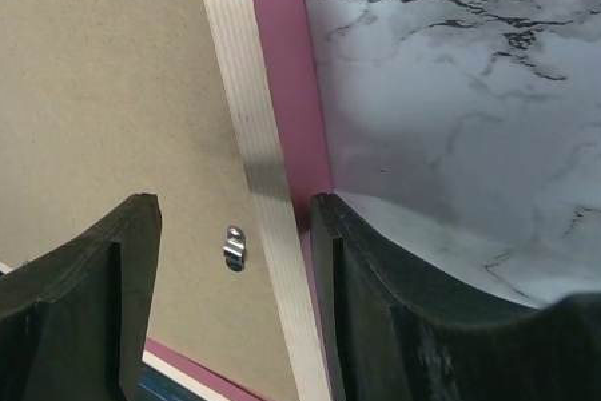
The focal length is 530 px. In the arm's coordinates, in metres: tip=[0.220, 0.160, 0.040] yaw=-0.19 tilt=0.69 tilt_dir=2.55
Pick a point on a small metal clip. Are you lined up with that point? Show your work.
Small metal clip: at (235, 239)
Spot straight below the gripper: (249, 191)
Offset right in the image ≈ -0.014 m
Offset up in the image ≈ -0.037 m
Image right, in the arm's axes = (cos(yaw), sin(yaw)) = (cos(-0.19), sin(-0.19)) = (0.982, -0.189)
Image up, in the arm's axes = (-sin(yaw), cos(yaw)) = (0.189, 0.982)
Move = offset right × image right + offset up × image up = -0.014 × (0.982, -0.189) + (-0.037) × (0.189, 0.982) = (-0.021, -0.034) m
Target = tip + move = (0.220, 0.160) + (-0.021, -0.034) = (0.199, 0.126) m
Length of the move = √((-0.021)² + (-0.034)²) = 0.040 m
Lined up (within 0.02 m)? 0.040 ≥ 0.02, so no
